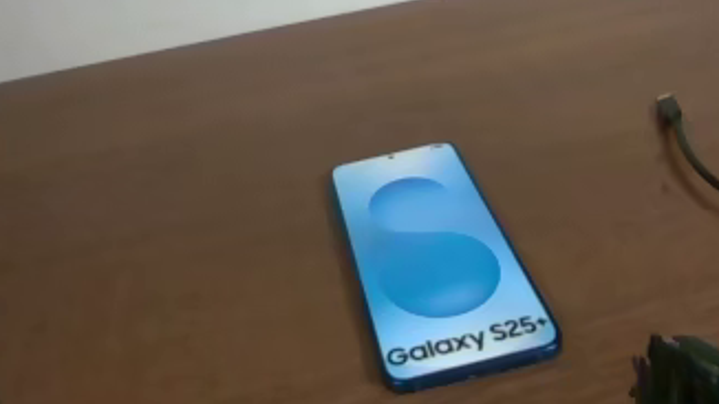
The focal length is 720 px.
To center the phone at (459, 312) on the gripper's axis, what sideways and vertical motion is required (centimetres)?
5.9 cm to the right, then 14.4 cm down
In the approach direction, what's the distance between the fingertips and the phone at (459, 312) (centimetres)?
17.4 cm
